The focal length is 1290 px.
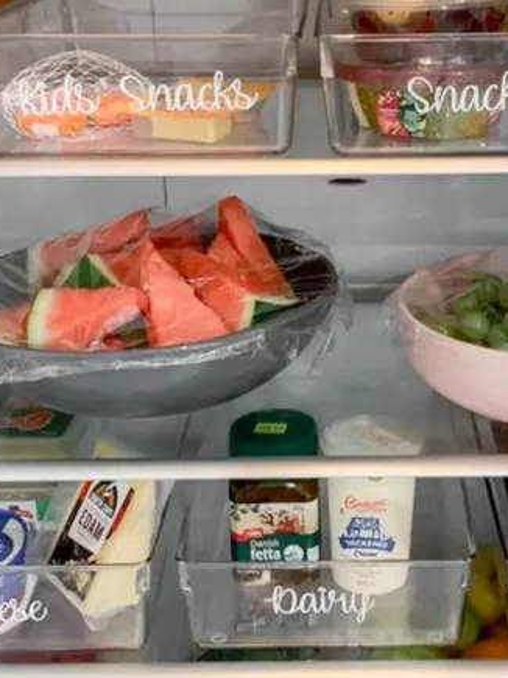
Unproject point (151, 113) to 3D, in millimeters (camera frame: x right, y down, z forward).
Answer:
(-85, -189, 1082)

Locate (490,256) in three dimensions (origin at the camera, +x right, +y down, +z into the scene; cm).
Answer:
(26, -9, 139)

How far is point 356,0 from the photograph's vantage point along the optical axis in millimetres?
1102

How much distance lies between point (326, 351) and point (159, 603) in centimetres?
31

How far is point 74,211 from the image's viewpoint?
156 cm

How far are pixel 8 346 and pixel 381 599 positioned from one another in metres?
0.42

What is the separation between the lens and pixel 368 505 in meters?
1.20

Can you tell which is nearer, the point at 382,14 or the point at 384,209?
the point at 382,14

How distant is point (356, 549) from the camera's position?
1216mm

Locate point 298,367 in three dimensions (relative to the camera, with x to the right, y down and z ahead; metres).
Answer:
(0.05, 0.03, 1.43)

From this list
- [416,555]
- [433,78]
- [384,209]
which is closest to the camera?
[433,78]

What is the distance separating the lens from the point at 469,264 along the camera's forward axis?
1363mm

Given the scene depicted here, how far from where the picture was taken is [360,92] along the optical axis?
42.4 inches

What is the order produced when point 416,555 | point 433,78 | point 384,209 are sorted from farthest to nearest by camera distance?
1. point 384,209
2. point 416,555
3. point 433,78

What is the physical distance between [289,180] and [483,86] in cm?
49

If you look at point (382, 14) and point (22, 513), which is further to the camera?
point (22, 513)

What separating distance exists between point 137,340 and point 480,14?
16.8 inches

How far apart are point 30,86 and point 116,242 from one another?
281mm

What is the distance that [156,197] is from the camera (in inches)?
61.2

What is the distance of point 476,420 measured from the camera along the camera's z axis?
1.32 metres

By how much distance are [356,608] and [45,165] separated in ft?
1.63

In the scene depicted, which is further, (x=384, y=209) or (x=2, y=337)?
(x=384, y=209)

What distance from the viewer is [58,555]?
123 centimetres
